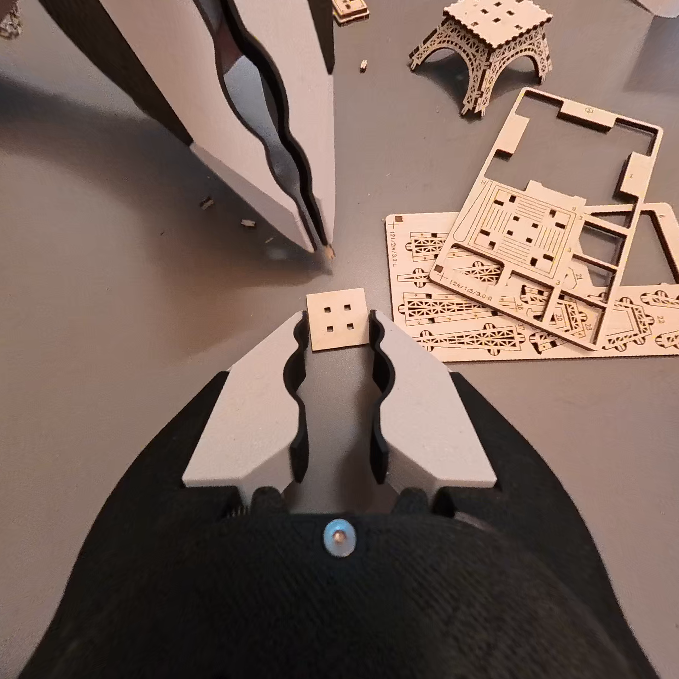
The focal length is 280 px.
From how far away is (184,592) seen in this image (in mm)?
43

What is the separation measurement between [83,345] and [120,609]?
0.162m

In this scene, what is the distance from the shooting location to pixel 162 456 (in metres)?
0.067

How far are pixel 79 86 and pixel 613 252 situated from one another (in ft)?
1.242

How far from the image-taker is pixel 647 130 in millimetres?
184

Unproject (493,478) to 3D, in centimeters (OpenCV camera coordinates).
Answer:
(3.4, 3.1, 6.3)

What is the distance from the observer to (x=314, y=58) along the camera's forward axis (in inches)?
4.20

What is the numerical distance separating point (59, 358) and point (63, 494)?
0.069 m

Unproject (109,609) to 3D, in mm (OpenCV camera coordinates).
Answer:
(-34, 40, 42)

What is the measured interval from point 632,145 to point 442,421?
24.1 cm

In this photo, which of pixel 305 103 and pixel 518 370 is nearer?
pixel 305 103

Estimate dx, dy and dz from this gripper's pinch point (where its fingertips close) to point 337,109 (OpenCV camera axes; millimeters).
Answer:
(-1, -147, 46)

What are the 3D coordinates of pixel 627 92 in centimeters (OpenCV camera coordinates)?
(19.7, -16.9, 19.5)

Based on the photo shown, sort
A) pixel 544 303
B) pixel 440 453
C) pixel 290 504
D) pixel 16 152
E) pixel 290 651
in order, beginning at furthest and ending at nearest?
pixel 16 152 → pixel 544 303 → pixel 290 504 → pixel 440 453 → pixel 290 651

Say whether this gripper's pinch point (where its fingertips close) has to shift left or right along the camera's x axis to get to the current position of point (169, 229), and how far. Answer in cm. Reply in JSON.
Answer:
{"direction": "left", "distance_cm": 10.5}

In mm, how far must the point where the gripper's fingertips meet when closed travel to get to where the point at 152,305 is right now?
107

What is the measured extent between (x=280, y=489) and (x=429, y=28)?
32.4 cm

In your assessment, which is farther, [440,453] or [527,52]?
[527,52]

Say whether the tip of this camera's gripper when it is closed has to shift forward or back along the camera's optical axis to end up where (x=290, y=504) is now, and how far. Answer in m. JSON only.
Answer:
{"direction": "back", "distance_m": 0.021}

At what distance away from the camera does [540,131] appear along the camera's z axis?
0.617ft

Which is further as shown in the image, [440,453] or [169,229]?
[169,229]

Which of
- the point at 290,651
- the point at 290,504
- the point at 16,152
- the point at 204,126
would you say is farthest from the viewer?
the point at 16,152

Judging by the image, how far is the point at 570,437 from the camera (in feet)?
0.448

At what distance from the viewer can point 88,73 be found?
21.5cm

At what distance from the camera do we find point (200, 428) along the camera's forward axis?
0.074m

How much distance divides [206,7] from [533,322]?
196 mm

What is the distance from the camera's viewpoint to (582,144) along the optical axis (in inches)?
7.25
